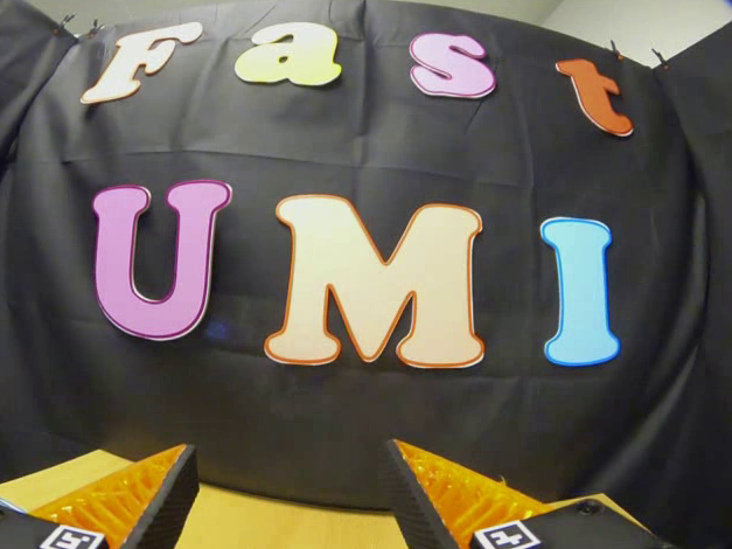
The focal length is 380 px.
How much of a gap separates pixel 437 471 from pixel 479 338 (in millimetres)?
553

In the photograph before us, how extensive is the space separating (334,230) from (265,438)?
44.0 cm

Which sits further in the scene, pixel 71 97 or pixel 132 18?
pixel 132 18

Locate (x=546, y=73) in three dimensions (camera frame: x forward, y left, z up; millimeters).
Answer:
(764, -502, 582)

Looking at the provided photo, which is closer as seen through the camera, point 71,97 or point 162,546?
point 162,546

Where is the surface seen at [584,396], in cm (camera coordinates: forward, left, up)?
(62.2, -44.8, -26.2)

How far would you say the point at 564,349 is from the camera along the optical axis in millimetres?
638

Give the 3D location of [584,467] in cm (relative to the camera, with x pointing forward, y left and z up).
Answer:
(60.9, -50.1, -45.3)

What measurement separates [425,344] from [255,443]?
366mm

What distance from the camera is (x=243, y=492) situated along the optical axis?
0.591 m

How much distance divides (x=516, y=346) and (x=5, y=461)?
1.214 metres

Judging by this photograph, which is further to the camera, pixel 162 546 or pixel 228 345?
pixel 228 345

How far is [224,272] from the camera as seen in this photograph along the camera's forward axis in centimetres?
61.8

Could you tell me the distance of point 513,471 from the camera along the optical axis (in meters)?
0.602

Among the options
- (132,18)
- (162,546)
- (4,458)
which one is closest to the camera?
(162,546)

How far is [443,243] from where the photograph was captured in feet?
2.222

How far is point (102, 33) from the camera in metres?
0.736

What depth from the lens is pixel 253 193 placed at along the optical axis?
2.112 ft

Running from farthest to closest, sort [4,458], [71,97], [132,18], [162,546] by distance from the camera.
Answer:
[132,18] → [71,97] → [4,458] → [162,546]

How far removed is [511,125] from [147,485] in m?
0.884

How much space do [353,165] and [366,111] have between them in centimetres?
15.5

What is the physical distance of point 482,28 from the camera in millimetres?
785

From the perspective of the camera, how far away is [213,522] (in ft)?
1.531
